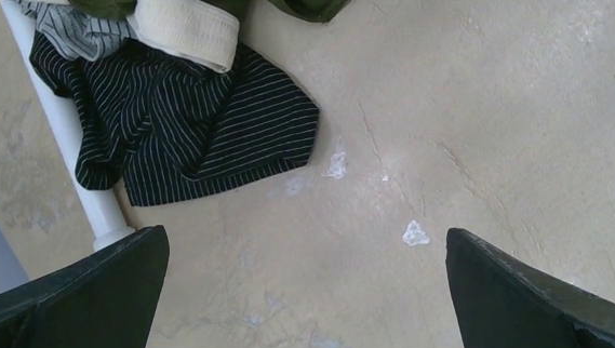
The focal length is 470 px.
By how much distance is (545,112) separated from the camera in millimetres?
265

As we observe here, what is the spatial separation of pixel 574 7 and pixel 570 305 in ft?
0.755

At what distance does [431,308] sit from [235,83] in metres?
0.206

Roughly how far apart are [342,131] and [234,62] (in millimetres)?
87

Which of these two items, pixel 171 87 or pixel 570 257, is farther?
pixel 171 87

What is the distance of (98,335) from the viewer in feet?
0.346

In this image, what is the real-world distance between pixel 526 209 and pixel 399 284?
3.81 inches

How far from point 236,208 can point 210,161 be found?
0.143 feet

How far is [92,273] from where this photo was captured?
104 mm

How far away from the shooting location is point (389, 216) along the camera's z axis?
1.023 feet

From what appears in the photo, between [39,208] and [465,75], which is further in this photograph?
[39,208]

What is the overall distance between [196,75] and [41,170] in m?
0.224

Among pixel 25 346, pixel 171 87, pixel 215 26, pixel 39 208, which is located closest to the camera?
pixel 25 346

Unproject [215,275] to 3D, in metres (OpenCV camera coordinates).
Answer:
(-0.073, 0.080, 0.377)

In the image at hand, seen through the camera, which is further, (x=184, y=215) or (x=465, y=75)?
(x=184, y=215)

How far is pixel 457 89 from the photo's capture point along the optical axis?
0.283 m

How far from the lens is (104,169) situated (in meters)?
0.373

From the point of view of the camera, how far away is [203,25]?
291 mm

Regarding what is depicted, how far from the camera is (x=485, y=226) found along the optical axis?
11.32 inches

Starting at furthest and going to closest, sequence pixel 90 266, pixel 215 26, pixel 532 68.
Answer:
pixel 215 26 > pixel 532 68 > pixel 90 266

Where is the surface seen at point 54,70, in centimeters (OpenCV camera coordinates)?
(-19.6, -8.0, 36.5)

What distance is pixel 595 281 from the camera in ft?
0.874

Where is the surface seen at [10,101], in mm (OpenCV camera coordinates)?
(-280, -69, 446)
